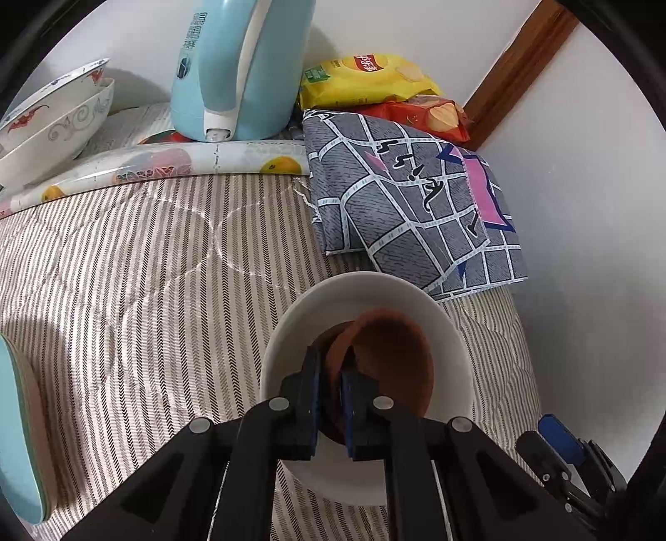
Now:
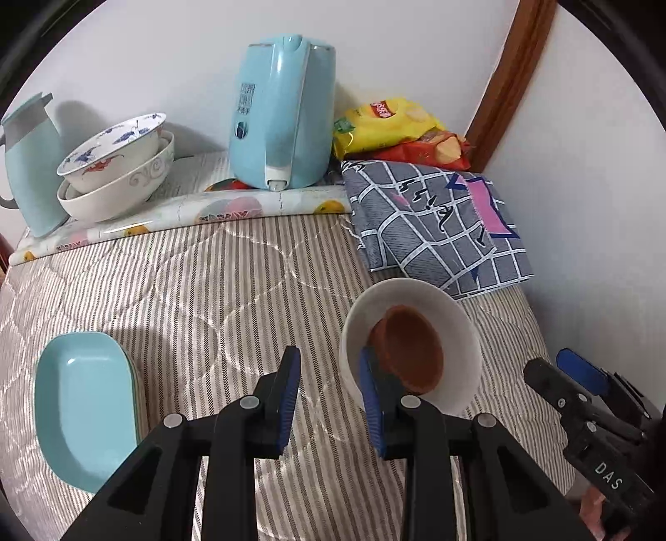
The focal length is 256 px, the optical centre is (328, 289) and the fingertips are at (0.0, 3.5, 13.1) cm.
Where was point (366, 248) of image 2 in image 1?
[323, 223]
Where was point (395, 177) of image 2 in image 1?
[373, 134]
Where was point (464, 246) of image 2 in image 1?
[452, 232]
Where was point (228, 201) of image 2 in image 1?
[152, 154]
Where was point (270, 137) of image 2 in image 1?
[210, 70]
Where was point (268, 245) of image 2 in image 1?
[193, 212]
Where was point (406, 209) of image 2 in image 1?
[383, 174]
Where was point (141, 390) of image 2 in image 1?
[37, 404]
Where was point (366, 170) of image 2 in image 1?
[335, 120]
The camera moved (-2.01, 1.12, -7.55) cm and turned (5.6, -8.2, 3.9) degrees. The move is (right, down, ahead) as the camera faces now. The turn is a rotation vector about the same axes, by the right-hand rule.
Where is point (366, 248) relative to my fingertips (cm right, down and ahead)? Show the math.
Same point in image 1: (323, 223)
Lens distortion: too large to triangulate
Estimated depth ≈ 27.6 cm
Right of the camera = (x − centre x) × depth ÷ focal length = (366 − 328) × 27.6 ÷ 256 = 4.1 cm
Down from the camera = (y − centre y) × depth ÷ focal length = (248 − 289) × 27.6 ÷ 256 = -4.4 cm
Offset = (right, down, depth) − fingertips = (4.1, -4.4, 27.6) − (0.0, 3.5, 13.1) = (4.1, -7.9, 14.5) cm
Is that point where the fingertips would close? no
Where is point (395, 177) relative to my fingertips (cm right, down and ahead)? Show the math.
Same point in image 1: (373, 134)
Lens distortion: too large to triangulate
Estimated depth ≈ 28.0 cm
Right of the camera ≈ 8.0 cm
Down from the camera ≈ -13.6 cm
Offset = (right, down, depth) − fingertips = (8.0, -13.6, 28.0) − (0.0, 3.5, 13.1) = (8.0, -17.1, 14.9) cm
Is that point where the fingertips would close? no
